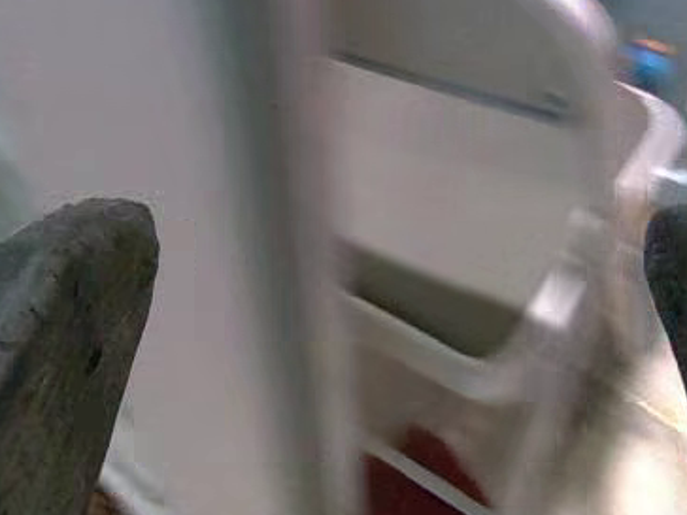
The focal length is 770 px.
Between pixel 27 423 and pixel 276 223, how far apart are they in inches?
10.59

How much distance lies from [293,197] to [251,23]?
85mm

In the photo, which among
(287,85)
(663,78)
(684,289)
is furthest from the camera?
(663,78)

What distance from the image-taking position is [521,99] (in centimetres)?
39.8

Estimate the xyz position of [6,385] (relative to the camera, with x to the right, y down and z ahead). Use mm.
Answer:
(-28, 10, 64)

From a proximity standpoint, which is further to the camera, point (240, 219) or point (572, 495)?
point (572, 495)

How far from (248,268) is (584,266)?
0.878ft

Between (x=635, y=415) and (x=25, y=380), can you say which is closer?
(x=25, y=380)

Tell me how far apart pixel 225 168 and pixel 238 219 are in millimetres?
30

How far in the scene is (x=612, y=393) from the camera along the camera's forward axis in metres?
0.955

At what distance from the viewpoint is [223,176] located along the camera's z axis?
1.003 feet

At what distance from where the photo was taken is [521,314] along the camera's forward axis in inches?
20.72

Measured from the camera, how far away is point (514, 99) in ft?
1.316

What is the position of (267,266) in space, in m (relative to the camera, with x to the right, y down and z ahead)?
(-0.036, 0.004, 0.354)

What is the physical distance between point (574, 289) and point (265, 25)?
344 mm

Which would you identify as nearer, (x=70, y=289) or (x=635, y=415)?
(x=70, y=289)

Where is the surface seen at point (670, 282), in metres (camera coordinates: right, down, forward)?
(0.041, 0.003, 0.096)

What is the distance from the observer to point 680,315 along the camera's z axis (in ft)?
0.308

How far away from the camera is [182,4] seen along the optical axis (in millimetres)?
250

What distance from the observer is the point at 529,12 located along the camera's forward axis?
0.322 metres

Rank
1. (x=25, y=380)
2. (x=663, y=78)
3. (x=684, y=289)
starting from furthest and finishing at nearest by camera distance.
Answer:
(x=663, y=78) → (x=684, y=289) → (x=25, y=380)

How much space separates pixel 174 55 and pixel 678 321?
0.692ft

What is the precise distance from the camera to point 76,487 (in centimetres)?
8.0
